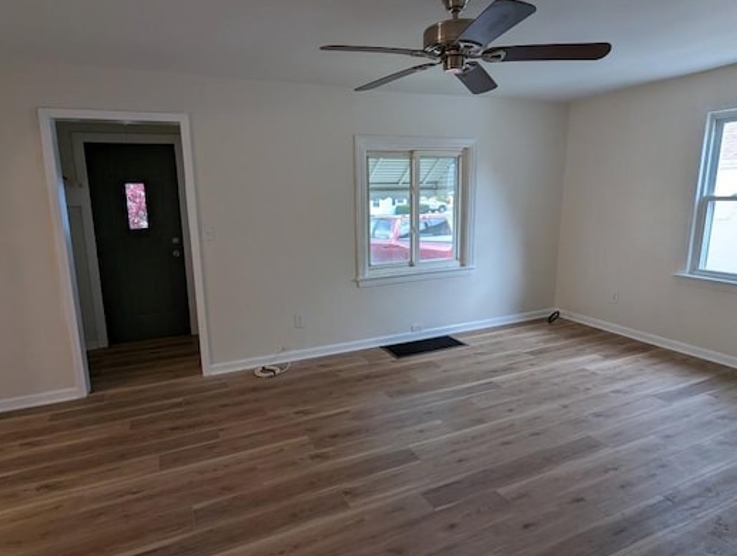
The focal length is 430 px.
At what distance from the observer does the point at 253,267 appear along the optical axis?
3869mm

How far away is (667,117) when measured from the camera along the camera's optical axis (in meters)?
4.26

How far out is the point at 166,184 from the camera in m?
4.75

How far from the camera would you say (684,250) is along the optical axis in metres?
4.27

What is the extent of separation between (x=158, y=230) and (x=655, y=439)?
4.92 meters

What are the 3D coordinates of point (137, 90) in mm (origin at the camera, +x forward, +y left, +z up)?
(3255, 1809, 1461)

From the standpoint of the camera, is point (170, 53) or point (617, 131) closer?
point (170, 53)

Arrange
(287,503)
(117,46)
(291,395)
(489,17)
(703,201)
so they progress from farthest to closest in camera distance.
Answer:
1. (703,201)
2. (291,395)
3. (117,46)
4. (287,503)
5. (489,17)

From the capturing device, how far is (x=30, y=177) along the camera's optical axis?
9.98 ft

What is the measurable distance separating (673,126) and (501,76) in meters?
1.80

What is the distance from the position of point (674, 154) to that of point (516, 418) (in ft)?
10.1

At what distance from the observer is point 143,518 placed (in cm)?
209

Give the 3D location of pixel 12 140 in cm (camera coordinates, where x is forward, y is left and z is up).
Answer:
(297, 259, 100)

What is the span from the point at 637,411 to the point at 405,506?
2014mm

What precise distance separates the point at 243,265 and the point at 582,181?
157 inches

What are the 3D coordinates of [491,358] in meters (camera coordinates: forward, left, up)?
(4.18, -1.16, -0.78)

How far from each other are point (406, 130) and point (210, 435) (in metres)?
3.32

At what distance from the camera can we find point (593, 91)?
4628 millimetres

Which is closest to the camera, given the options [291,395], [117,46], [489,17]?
[489,17]

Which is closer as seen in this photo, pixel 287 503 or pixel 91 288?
pixel 287 503

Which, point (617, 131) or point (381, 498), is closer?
point (381, 498)

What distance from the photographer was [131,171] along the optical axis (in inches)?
180

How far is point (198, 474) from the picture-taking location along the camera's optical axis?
8.01ft
